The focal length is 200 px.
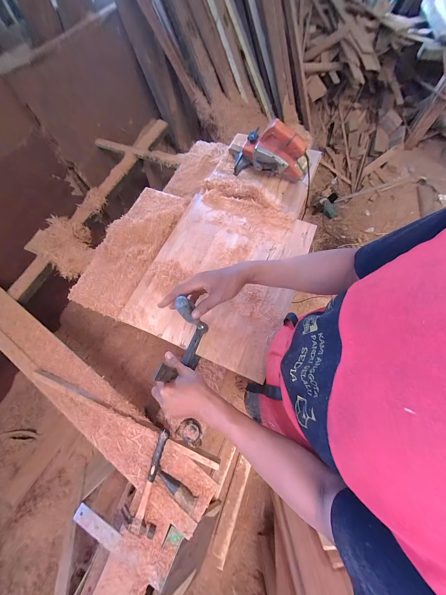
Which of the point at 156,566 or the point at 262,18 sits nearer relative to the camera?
the point at 156,566

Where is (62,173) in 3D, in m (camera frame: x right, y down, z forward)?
(-0.903, -0.694, 1.140)

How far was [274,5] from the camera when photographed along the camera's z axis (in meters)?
1.21

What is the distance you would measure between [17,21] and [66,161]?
672mm

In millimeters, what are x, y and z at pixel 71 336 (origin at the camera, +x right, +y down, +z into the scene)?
(-963, 246, 1289)

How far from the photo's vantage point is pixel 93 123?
4.002ft

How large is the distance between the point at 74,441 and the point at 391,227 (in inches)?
121.44

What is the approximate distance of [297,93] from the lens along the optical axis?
68.53 inches

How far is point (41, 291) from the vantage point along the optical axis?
930 millimetres

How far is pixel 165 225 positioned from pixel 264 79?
1718 millimetres

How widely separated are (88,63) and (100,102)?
0.16 meters

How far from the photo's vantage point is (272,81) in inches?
60.65

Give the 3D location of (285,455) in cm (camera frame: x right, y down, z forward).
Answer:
(9.7, 24.6, 31.7)

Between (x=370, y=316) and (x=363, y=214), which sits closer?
(x=370, y=316)

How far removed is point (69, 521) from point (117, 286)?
1039mm

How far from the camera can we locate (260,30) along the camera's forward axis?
52.89 inches

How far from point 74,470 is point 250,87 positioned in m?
2.75

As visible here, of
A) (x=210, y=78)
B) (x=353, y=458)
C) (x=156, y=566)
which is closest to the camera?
(x=353, y=458)

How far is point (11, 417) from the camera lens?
1.27m

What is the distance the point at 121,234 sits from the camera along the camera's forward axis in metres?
0.72

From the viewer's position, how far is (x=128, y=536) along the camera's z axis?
0.58 meters

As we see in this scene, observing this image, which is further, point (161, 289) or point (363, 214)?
point (363, 214)

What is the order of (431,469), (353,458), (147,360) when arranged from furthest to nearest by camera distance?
(147,360), (353,458), (431,469)
